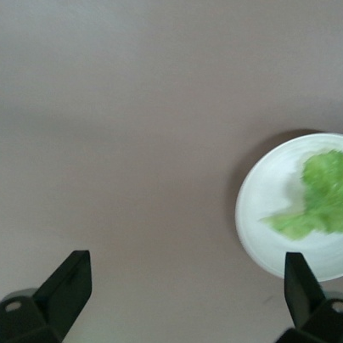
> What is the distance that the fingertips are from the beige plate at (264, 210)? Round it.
33 centimeters.
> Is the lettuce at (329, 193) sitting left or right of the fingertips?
Right.
